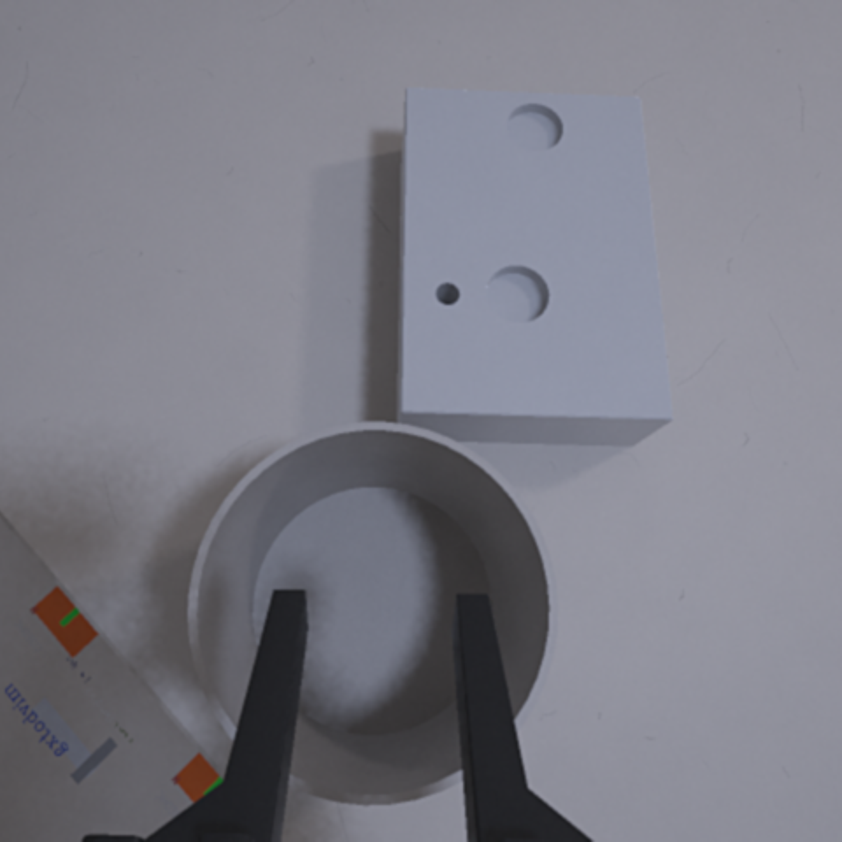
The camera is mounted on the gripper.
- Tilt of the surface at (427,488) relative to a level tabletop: 87 degrees
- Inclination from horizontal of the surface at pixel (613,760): 0 degrees
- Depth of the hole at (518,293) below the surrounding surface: 0.6cm
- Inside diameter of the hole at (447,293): 0.8cm
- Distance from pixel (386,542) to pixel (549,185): 13.6cm
